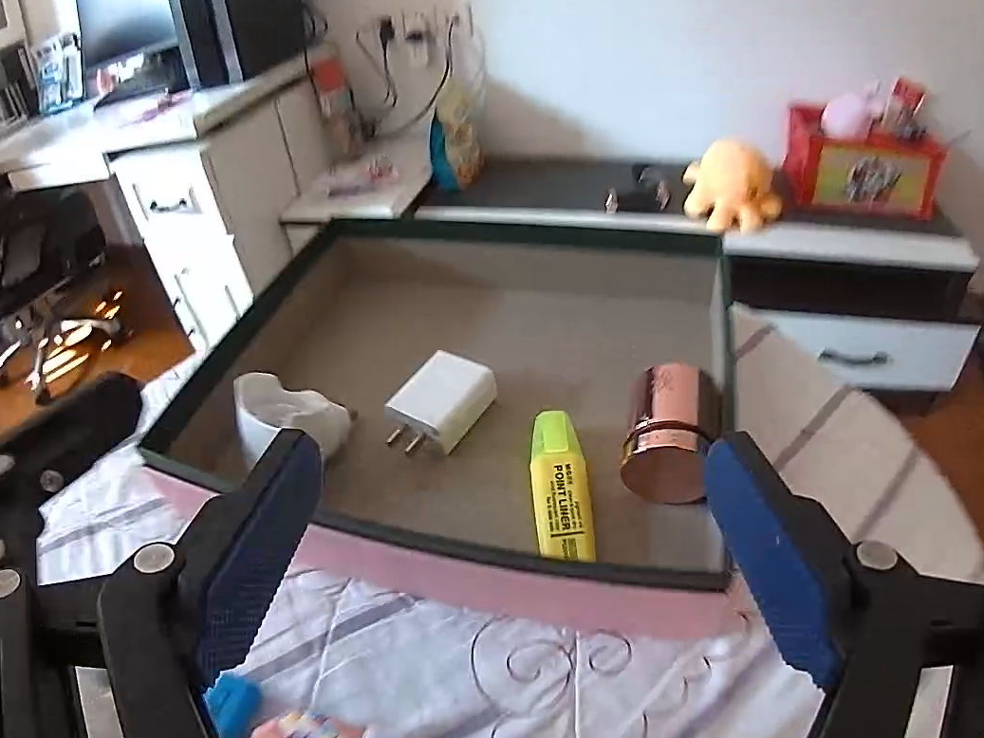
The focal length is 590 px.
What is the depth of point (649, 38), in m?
1.203
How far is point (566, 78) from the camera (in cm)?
130.3
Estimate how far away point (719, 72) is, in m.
1.204
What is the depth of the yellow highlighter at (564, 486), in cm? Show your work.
Physical size ≈ 2.7 cm
Endpoints: (530, 489), (589, 484)
Size in pixels = √((589 - 530)² + (489 - 484)²) = 59 px
Distance from the camera = focal length × physical size / size in pixels = 590 × 2.7 / 59 = 27.0 cm
